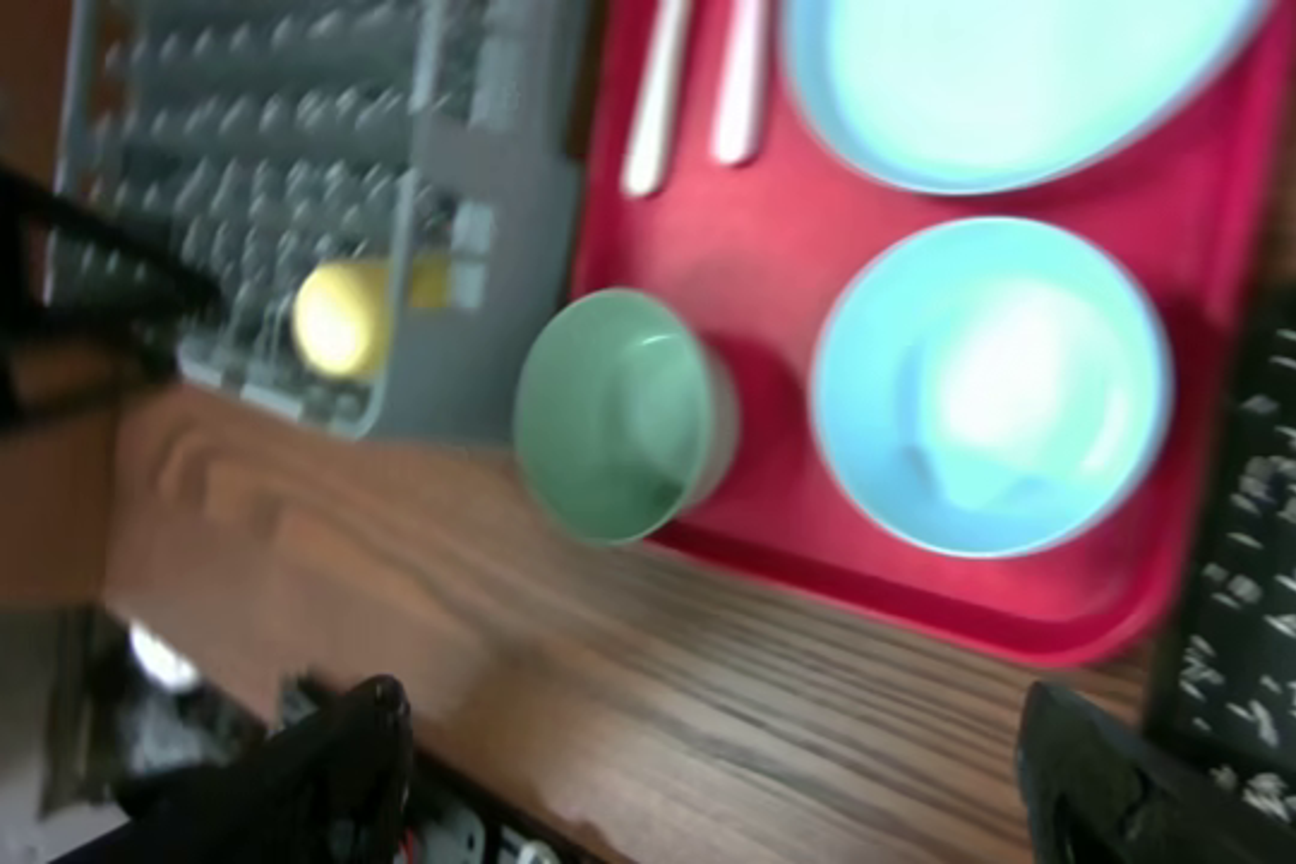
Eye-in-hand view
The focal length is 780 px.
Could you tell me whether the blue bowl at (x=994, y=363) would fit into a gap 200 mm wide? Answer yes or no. yes
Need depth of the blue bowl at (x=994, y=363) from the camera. about 12.1 in
